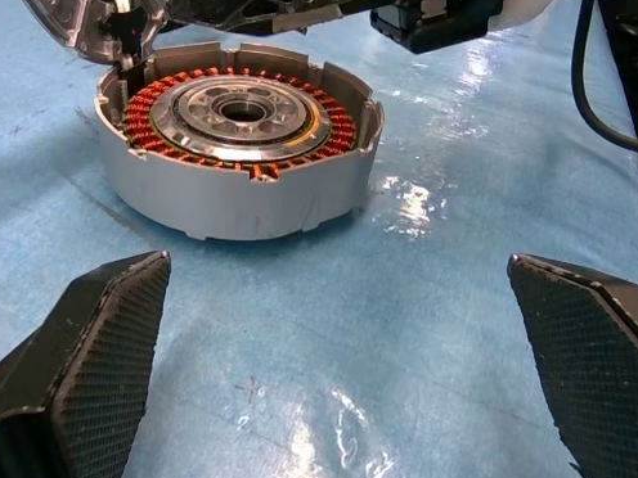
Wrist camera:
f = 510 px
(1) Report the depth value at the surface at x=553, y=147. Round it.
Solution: 25 cm.
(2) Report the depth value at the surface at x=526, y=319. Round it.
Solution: 10 cm.
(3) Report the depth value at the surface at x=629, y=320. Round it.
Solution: 7 cm.
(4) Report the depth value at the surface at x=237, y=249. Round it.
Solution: 15 cm.
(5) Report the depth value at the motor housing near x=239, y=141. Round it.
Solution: 15 cm.
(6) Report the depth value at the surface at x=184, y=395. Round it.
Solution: 12 cm.
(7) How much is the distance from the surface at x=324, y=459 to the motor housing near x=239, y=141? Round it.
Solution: 9 cm.
